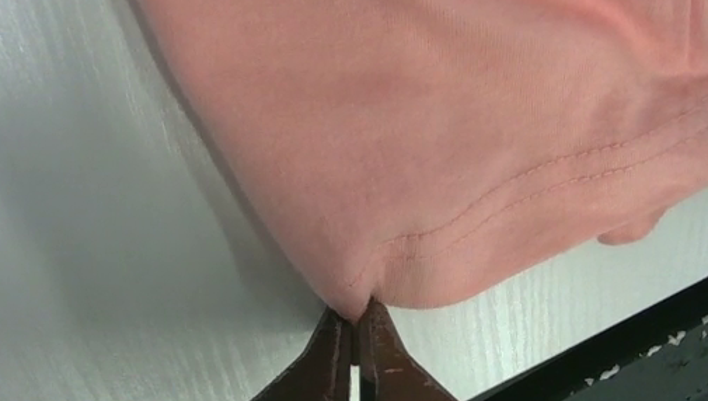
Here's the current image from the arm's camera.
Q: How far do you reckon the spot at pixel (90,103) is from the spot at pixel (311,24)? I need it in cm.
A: roughly 4.3 centimetres
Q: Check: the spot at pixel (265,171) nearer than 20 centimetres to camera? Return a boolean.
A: True
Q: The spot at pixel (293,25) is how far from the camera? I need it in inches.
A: The spot at pixel (293,25) sits about 4.6 inches away.
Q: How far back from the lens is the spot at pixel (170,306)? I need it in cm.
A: Estimated at 13.1 centimetres.
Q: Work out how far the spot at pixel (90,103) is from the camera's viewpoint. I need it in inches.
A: 4.4 inches or so.
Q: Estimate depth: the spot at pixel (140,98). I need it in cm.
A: About 11.4 centimetres from the camera.
